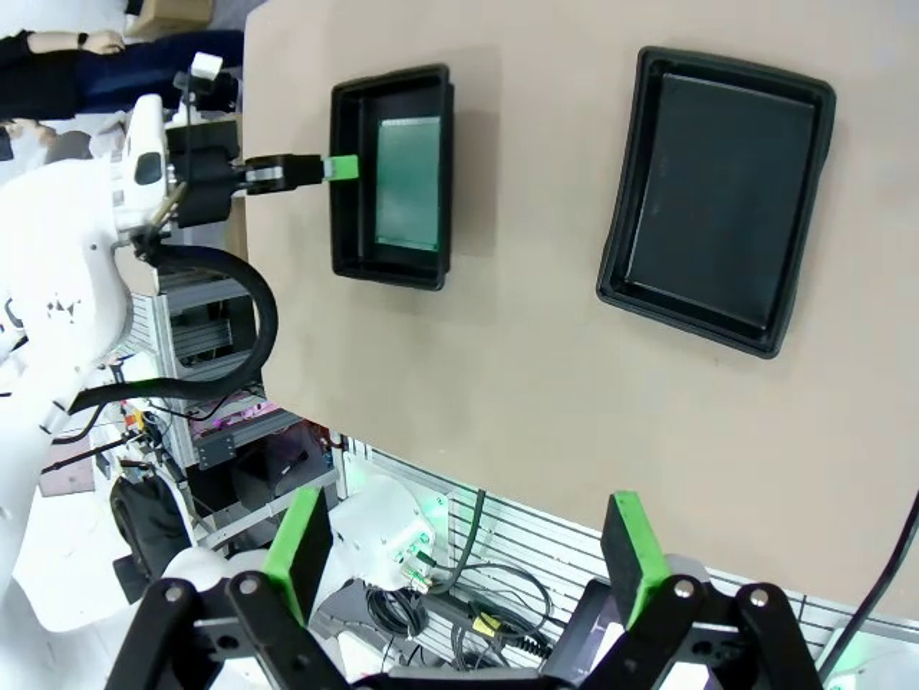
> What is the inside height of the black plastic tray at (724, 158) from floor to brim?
About 0.030 meters.
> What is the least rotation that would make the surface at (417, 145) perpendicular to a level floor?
About 87 degrees.
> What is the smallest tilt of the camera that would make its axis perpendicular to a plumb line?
About 50 degrees.
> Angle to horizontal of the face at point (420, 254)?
About 4 degrees.
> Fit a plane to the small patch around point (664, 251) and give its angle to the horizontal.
About 2 degrees.
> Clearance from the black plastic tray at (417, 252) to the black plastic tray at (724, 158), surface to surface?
About 0.132 meters.
